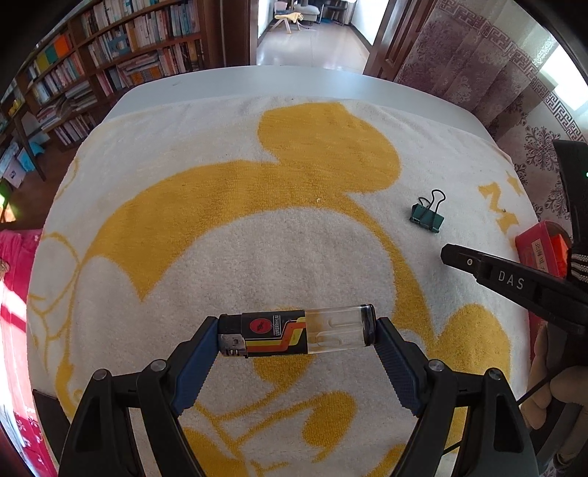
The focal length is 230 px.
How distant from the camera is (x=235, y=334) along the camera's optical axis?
0.346 feet

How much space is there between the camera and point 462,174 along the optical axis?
0.752 feet

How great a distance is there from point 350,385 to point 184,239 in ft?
0.54

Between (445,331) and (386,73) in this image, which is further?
(386,73)

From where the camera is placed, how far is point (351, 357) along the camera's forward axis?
0.14 meters

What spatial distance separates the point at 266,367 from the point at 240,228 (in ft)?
0.34

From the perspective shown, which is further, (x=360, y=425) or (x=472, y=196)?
(x=472, y=196)

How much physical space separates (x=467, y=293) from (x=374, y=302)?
0.352ft

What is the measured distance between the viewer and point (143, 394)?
0.05 m

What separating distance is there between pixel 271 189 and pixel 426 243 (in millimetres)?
148

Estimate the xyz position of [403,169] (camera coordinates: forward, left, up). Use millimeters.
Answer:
(214, -116, 97)

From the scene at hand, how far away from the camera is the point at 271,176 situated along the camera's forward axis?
191mm

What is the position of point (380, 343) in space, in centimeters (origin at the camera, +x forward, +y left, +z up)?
(10.3, -4.2, -4.3)

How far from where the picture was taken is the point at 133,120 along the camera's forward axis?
0.685ft

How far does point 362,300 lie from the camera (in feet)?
0.53

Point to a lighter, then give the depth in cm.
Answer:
[294, 334], 10.6 cm

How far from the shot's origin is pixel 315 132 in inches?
8.57

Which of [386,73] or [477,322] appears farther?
[386,73]
